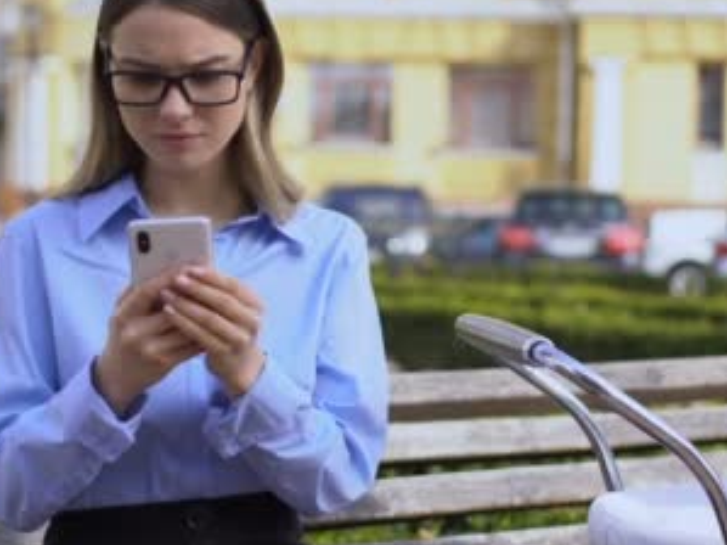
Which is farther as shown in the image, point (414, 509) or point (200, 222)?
point (414, 509)

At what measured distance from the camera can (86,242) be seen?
261 centimetres

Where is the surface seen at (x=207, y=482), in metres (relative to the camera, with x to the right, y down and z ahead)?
(-0.20, 0.27, 2.52)

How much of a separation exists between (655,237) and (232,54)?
2172 centimetres

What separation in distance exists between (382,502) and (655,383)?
0.82 m

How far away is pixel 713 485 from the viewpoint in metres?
2.37

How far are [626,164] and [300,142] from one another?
524cm

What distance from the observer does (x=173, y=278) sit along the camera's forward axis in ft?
7.29

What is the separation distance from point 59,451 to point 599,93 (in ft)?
91.1

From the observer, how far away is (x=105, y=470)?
8.18 ft

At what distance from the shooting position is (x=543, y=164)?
101 feet

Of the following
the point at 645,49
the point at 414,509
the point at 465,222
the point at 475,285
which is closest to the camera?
the point at 414,509

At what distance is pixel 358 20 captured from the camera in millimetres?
30639

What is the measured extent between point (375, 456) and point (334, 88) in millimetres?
28534

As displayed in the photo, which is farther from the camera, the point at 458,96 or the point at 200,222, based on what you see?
the point at 458,96

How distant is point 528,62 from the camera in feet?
101

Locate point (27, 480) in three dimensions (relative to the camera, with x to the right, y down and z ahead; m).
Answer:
(-0.41, 0.26, 2.39)

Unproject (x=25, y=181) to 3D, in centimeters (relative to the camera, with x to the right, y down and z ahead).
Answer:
(-558, -150, 3211)

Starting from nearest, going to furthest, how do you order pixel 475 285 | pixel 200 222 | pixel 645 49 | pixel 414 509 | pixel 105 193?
pixel 200 222, pixel 105 193, pixel 414 509, pixel 475 285, pixel 645 49

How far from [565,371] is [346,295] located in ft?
1.34

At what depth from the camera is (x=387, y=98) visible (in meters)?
30.9

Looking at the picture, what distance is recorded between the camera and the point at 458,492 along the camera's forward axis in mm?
3716

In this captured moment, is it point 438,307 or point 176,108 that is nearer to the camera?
point 176,108
